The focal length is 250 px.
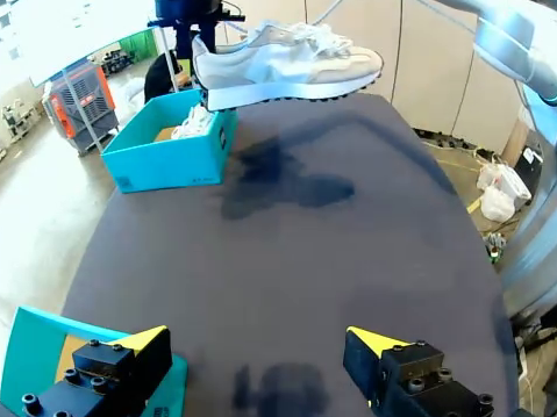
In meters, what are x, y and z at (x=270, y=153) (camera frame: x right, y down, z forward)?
(-0.021, -0.152, 0.671)

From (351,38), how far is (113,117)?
3.025 metres

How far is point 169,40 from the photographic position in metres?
1.977

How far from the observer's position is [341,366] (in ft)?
0.992

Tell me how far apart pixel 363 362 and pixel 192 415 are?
0.326 m

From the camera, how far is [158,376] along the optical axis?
77 mm

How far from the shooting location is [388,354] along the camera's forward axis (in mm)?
71

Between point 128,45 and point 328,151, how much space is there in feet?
22.645

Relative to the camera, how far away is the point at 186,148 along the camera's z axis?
1.654 ft

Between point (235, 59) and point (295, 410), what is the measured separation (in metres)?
0.492

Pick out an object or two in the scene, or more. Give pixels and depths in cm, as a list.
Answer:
- shoe [285, 64]: 29.3 cm

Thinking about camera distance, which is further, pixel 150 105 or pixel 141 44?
pixel 141 44

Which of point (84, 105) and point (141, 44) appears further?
point (141, 44)

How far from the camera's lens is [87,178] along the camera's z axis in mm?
2131

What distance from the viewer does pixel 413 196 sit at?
1.792 ft

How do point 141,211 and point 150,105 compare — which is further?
point 150,105

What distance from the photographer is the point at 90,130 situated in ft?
3.950

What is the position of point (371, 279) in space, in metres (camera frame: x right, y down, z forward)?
(0.168, 0.122, 0.403)
